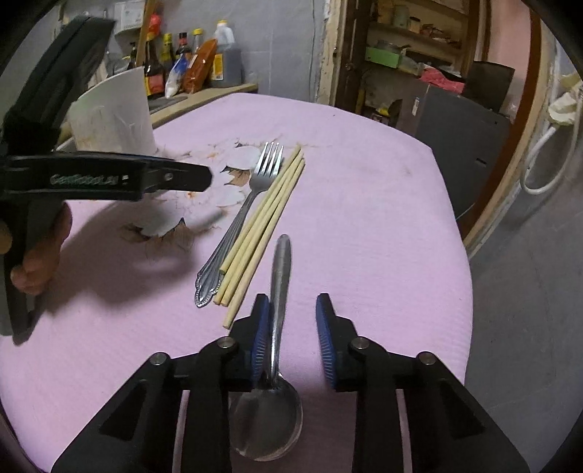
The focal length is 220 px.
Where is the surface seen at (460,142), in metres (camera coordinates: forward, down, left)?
(0.729, -0.463, -0.786)

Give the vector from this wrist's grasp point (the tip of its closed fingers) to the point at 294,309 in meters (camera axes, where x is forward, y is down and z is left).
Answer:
(-0.004, 0.002, -0.002)

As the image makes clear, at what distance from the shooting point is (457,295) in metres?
0.129

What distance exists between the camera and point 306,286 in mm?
136

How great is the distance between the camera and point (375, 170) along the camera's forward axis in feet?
0.775

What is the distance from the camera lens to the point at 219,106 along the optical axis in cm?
37.8

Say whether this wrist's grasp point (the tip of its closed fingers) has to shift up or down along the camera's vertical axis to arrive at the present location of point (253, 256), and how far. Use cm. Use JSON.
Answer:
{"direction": "up", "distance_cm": 2.7}

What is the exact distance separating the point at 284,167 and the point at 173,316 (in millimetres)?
178

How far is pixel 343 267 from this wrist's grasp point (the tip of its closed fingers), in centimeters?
4.4

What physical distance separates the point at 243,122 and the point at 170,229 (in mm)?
236

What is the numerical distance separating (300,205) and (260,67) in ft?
2.183

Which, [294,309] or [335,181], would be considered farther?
[335,181]

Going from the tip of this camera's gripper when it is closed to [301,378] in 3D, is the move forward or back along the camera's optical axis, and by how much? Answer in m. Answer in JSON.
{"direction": "back", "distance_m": 0.030}

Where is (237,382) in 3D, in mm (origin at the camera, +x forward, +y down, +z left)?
(63, 47, 17)

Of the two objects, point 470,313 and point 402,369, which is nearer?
point 402,369

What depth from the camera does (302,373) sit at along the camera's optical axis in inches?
3.96

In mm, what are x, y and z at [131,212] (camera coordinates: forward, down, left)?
(167, -28, 144)

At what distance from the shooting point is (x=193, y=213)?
0.174 m

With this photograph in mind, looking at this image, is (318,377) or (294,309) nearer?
(318,377)

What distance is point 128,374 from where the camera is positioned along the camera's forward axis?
0.086 m

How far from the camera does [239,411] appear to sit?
0.082 metres

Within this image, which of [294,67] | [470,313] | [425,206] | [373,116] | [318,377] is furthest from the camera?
[373,116]

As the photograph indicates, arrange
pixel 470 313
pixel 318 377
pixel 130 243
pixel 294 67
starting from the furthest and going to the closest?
pixel 294 67, pixel 130 243, pixel 470 313, pixel 318 377

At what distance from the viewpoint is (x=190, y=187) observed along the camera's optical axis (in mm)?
135

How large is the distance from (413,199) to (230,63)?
0.669 metres

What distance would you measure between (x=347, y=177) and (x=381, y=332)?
0.530ft

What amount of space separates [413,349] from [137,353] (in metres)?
0.161
